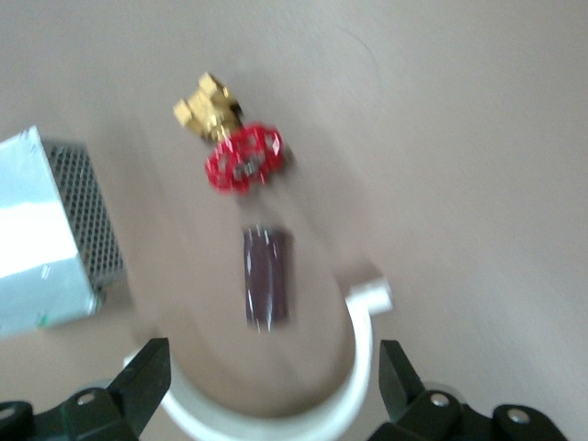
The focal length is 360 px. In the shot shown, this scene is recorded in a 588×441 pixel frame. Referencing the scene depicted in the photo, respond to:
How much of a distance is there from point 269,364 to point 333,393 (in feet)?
0.164

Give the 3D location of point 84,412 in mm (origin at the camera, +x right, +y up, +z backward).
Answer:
(-59, -52, -98)

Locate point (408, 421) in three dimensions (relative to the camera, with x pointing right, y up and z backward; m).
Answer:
(0.029, -0.051, -0.092)

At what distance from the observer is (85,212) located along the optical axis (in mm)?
257

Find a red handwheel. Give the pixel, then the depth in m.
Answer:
(234, 156), 0.201 m

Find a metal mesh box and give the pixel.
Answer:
[46, 239]

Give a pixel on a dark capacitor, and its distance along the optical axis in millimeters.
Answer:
[267, 277], 225 millimeters

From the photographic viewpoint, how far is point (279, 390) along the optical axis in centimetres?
25.9

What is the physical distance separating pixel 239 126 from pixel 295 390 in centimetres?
19.0

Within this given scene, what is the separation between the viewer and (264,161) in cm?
21.4

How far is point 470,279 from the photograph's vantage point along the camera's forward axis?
0.724ft

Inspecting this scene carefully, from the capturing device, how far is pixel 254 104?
0.239 metres

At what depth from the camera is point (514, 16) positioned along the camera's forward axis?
0.199 meters

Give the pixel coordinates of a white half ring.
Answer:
[360,368]

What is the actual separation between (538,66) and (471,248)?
4.32 inches

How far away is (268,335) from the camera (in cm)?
25.6

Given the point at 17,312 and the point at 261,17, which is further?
the point at 17,312

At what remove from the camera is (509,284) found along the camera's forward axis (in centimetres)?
21.6

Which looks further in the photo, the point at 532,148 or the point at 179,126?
the point at 179,126

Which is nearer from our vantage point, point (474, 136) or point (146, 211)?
point (474, 136)

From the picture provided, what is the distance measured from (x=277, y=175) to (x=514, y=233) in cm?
15.1
